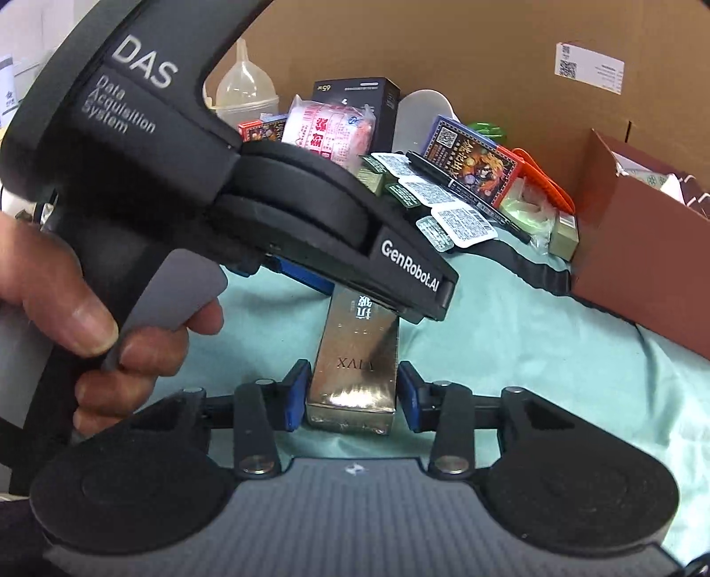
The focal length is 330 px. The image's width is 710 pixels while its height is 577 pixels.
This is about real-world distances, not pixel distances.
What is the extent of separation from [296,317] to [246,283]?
0.167ft

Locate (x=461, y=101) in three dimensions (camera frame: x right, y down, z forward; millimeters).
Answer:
(122, -222, 326)

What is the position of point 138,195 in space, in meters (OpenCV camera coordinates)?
(-0.046, -0.020, 0.056)

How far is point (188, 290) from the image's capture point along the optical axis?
0.095 metres

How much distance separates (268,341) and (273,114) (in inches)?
14.01

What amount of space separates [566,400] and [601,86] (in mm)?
322

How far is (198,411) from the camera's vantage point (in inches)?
2.89

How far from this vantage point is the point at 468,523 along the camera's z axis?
4.0cm

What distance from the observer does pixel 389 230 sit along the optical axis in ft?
0.256

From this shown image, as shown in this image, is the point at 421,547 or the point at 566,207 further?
the point at 566,207

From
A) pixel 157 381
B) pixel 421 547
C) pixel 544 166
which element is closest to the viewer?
pixel 421 547

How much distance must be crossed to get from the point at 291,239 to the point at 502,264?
0.698 feet

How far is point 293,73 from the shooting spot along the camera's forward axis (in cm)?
40.0

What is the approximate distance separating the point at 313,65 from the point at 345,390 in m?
0.442

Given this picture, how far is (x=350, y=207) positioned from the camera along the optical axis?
0.234 ft

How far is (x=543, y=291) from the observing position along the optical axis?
22.2 cm

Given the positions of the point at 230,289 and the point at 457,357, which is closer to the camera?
the point at 457,357

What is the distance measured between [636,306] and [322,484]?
262 mm

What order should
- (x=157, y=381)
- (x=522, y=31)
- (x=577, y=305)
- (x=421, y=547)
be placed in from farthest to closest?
(x=522, y=31)
(x=577, y=305)
(x=157, y=381)
(x=421, y=547)

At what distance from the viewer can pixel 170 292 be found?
89mm

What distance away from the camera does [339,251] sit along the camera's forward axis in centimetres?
7.1

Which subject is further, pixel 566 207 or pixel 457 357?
pixel 566 207

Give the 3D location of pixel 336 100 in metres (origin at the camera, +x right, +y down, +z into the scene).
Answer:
(-0.024, -0.226, 0.343)
